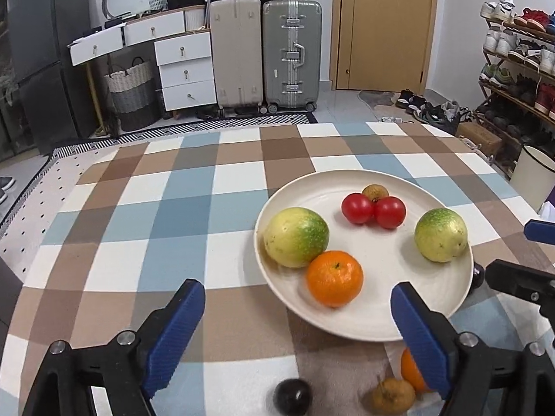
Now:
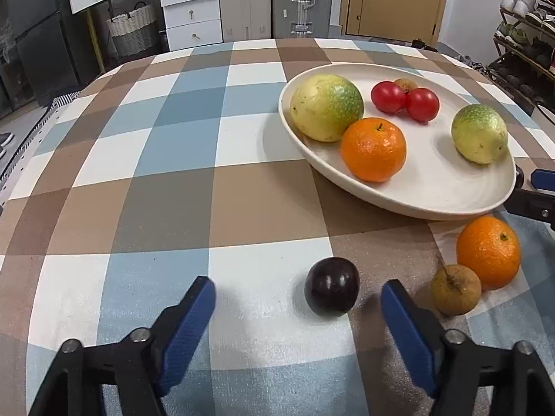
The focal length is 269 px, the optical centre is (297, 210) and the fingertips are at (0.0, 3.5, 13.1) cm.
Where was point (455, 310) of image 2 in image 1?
[389, 414]
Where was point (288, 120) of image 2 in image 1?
[261, 252]
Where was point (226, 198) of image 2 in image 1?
[214, 320]
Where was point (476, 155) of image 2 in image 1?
[437, 254]
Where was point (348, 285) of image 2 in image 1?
[302, 400]
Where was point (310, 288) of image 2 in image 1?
[275, 400]
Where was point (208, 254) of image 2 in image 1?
[202, 367]
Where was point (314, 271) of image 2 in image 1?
[278, 389]
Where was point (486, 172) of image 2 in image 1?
[447, 269]
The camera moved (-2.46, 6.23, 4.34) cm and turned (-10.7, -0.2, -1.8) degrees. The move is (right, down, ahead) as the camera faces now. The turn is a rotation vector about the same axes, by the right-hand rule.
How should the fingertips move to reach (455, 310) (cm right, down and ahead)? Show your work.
Same point in image 1: (389, 414)
Lens distortion: noticeable, but triangulation still works here
With the camera's turn undone = (389, 414) rotated by (10.7, 0.2, 1.8) degrees = (375, 347)
Shift in x = 375 − 455 = -80 px
Pixels from centre = 375 − 297 = 78 px
Depth = (focal length × move right − pixels from centre × move ahead) ÷ shift = (269 × (-2.46) − 78 × 4.34) ÷ (-80) = (-661.74 − 338.52) ÷ (-80) = -1000.26 ÷ (-80) = 12.5 cm
Right of the camera ≈ 8.9 cm
Down from the camera ≈ 5.7 cm
From the fingertips = (right, down, depth) − fingertips = (8.9, 5.7, 12.5) − (0.0, 3.5, 13.1) = (8.9, 2.2, -0.6) cm
Would the fingertips close on that exact spot? no
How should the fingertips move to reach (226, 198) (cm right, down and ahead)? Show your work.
Same point in image 1: (214, 320)
Lens distortion: too large to triangulate
Depth ≈ 18.7 cm
Right of the camera ≈ -5.1 cm
Down from the camera ≈ -0.8 cm
From the fingertips = (right, down, depth) − fingertips = (-5.1, -0.8, 18.7) − (0.0, 3.5, 13.1) = (-5.1, -4.3, 5.6) cm
Would the fingertips close on that exact spot? no
